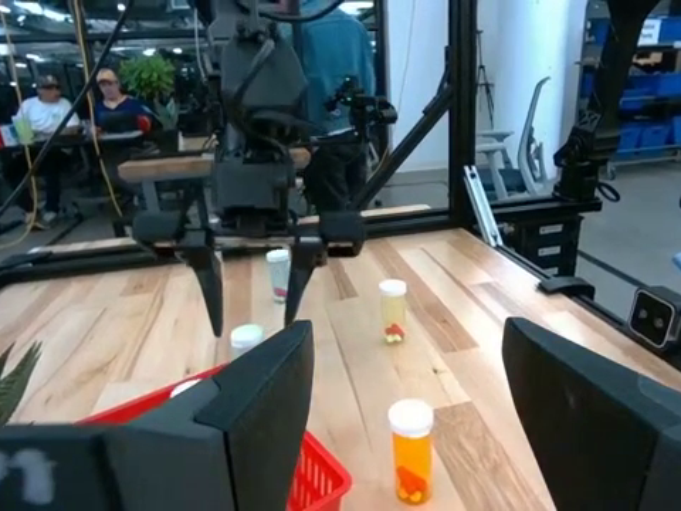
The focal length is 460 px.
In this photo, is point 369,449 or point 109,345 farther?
point 109,345

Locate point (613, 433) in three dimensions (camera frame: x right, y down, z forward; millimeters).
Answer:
(39, 25, 61)

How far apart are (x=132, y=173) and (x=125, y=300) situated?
5.360 ft

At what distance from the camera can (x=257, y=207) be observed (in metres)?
0.355

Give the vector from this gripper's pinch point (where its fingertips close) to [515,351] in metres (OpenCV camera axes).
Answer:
(0.020, 0.000, -0.013)

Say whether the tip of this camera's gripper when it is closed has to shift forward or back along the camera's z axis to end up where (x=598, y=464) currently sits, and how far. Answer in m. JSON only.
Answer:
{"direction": "back", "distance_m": 0.043}

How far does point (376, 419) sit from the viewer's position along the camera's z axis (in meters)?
0.362

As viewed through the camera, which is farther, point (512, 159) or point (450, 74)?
point (512, 159)

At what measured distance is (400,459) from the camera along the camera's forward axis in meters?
0.276

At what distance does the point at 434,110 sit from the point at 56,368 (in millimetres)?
639

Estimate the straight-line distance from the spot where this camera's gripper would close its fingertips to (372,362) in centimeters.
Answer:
34.3

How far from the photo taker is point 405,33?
3197mm

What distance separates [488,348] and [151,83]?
2658 mm

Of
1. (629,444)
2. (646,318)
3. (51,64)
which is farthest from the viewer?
(51,64)

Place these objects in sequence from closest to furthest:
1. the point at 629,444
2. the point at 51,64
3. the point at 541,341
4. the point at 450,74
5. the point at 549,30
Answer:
the point at 629,444
the point at 541,341
the point at 450,74
the point at 549,30
the point at 51,64

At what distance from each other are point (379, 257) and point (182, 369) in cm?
35.6

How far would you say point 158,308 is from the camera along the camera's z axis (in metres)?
0.601

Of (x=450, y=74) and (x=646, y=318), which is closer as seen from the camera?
(x=646, y=318)

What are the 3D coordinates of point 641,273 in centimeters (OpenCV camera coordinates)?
(171.8, 10.1, 248.9)

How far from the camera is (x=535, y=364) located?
3.35 inches

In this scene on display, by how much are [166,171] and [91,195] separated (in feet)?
7.642

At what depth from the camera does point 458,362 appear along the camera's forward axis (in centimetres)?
42.8

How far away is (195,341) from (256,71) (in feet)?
1.001

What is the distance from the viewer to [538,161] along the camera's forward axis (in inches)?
131.60

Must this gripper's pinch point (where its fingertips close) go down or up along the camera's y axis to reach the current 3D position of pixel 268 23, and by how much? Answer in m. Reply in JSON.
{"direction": "up", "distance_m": 0.194}

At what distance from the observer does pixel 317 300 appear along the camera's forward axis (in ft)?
1.933

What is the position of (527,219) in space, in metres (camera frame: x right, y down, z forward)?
(0.360, -0.070, 0.862)
